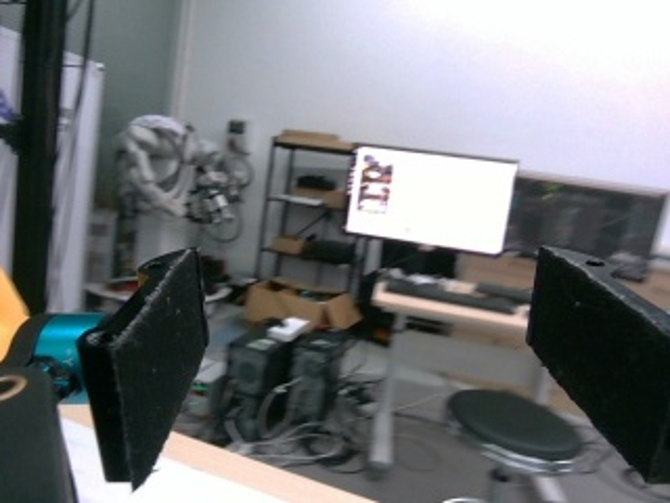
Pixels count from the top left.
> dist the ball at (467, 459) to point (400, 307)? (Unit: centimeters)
I can't answer that: there isn't a ball in the photo.
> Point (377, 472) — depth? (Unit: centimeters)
It's roughly 171 cm from the lens.
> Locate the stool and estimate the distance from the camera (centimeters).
(509, 426), 107 cm
